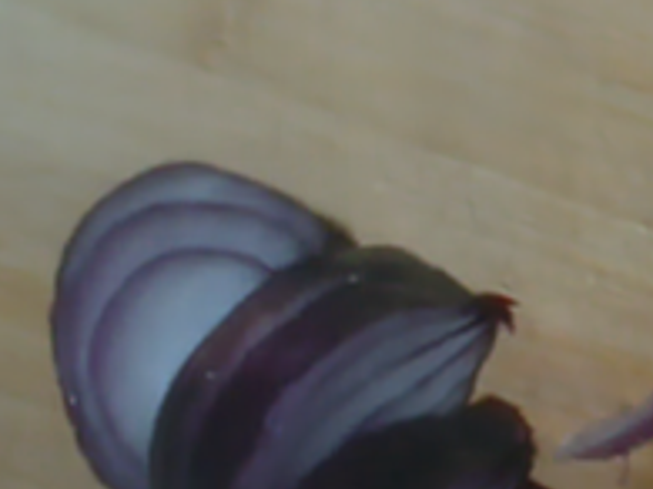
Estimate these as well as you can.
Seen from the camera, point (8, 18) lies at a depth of 0.250 metres.
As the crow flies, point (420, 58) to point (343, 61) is 0.012 metres.
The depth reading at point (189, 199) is 0.234 metres.
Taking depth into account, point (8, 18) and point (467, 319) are 0.086 metres apart.
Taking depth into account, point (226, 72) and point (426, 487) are 0.072 metres apart.
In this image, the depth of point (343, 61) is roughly 0.239 metres.
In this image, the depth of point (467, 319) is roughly 0.233 metres.
